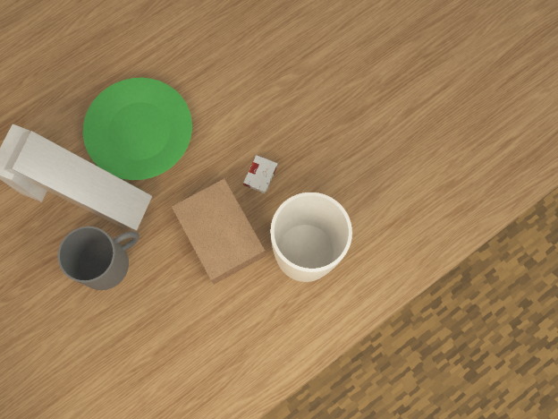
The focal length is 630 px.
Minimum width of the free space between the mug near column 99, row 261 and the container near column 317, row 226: 22 cm
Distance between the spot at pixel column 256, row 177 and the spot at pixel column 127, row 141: 24 cm
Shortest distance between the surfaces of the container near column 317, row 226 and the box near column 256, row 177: 7 cm
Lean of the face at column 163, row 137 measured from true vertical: 89 degrees
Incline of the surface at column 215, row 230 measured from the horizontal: 0 degrees
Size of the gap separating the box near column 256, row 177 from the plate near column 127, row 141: 12 cm
